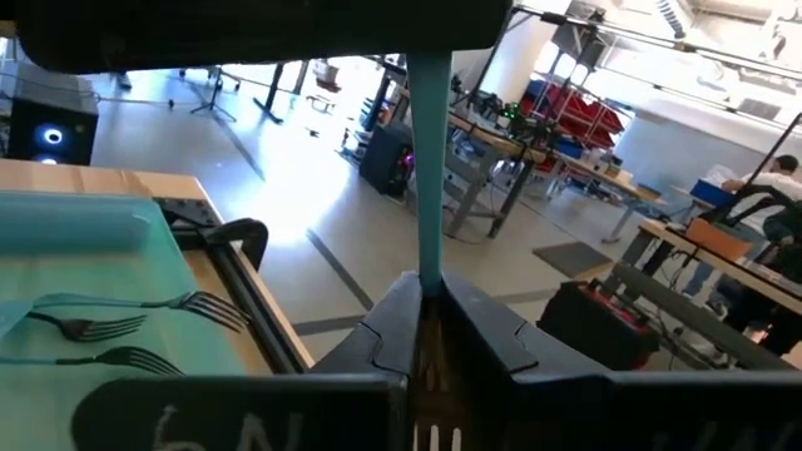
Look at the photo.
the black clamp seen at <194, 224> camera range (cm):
45.3
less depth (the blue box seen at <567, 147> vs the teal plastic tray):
teal plastic tray
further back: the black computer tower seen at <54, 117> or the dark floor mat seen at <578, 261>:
dark floor mat
